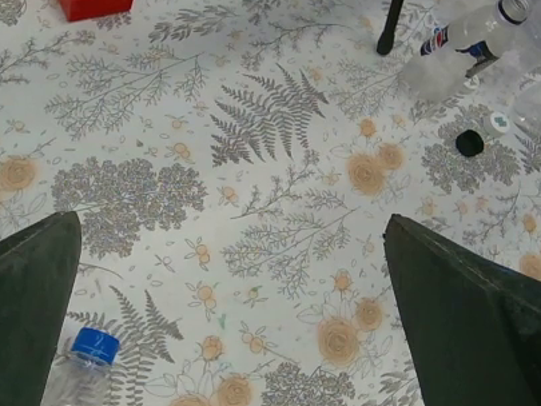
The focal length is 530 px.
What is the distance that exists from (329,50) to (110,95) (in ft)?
0.84

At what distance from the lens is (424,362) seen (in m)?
0.13

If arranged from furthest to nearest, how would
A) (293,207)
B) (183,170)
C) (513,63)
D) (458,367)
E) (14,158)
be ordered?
(513,63), (293,207), (183,170), (14,158), (458,367)

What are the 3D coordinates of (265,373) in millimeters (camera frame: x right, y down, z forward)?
(-5, 139, 442)

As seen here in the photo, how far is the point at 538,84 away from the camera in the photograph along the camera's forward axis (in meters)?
0.67

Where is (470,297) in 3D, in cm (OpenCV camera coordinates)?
(3.7, 1.7, 10.0)

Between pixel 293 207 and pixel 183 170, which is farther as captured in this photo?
pixel 293 207

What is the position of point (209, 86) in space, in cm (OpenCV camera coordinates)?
(-6.1, -11.6, 50.9)

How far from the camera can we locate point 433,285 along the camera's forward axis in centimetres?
11.8

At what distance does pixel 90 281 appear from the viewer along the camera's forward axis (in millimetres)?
410

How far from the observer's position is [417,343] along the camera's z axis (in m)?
0.13

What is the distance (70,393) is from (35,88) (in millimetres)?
252

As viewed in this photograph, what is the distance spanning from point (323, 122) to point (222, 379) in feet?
0.90

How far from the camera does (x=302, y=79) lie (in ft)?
1.83

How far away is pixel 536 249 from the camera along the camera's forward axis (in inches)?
23.90

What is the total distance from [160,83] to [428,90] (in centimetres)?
30.7

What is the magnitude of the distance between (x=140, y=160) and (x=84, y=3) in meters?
0.15

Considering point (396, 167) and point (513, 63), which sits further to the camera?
point (513, 63)

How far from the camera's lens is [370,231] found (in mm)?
528

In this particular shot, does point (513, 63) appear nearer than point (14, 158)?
No

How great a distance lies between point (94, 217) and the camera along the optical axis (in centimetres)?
42.6

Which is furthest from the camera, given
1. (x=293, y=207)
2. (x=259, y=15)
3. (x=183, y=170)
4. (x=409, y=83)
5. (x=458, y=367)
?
(x=409, y=83)

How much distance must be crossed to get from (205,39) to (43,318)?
1.471ft
